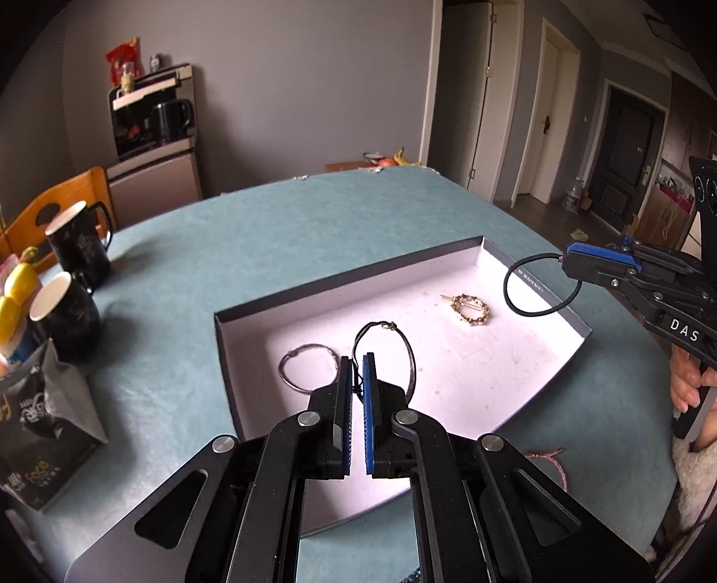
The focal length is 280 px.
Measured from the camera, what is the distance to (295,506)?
50 mm

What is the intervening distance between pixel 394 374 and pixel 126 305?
31.7 centimetres

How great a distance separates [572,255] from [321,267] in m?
0.248

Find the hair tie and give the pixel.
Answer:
(529, 309)

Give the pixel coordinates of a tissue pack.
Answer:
(40, 430)

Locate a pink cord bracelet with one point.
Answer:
(553, 462)

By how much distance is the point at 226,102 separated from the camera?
925 millimetres

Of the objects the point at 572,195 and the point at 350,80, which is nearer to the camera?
the point at 350,80

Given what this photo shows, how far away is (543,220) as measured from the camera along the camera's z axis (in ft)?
7.354

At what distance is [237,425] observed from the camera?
0.453 feet

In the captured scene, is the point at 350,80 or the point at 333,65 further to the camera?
the point at 350,80

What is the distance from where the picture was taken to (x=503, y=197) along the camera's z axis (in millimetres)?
2267

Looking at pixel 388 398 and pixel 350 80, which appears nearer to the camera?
pixel 388 398

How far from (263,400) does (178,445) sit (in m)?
0.081

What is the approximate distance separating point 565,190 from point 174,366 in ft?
13.289

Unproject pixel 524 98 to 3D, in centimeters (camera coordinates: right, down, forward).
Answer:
(139.4, -166.5, 155.0)

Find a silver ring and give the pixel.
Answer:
(309, 365)

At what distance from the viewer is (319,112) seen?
1.164 m

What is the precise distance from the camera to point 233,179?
119.5cm

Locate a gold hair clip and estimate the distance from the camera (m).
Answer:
(470, 309), 0.262 m

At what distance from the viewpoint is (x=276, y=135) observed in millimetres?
1154

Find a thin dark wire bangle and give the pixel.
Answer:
[405,350]

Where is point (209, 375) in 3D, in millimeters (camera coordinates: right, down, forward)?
(-124, 65, 200)
